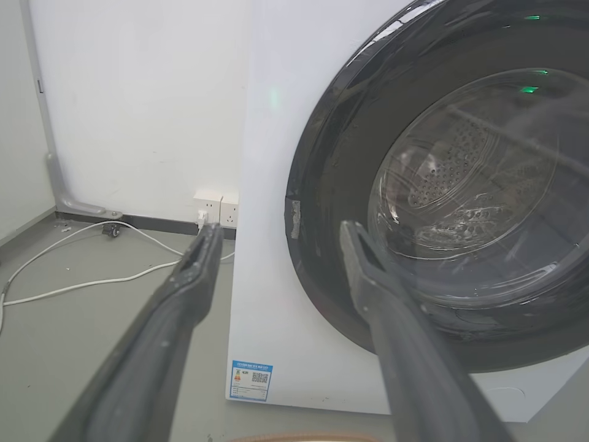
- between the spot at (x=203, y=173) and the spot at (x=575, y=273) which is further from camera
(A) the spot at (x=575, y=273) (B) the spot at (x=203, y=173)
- (B) the spot at (x=203, y=173)
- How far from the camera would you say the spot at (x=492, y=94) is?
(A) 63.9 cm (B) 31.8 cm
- (B) 31.8 cm
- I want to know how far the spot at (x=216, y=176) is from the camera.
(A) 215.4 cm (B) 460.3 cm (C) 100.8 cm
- (C) 100.8 cm
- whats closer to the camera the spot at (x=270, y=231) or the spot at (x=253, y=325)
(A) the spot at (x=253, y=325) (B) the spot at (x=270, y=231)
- (B) the spot at (x=270, y=231)
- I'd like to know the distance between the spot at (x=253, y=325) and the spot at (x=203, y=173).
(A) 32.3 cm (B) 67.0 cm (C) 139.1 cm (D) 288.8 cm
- (B) 67.0 cm
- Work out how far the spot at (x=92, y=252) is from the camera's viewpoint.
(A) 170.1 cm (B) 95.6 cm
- (B) 95.6 cm
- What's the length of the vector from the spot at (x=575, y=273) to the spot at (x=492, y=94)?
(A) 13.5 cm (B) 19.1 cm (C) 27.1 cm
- (C) 27.1 cm
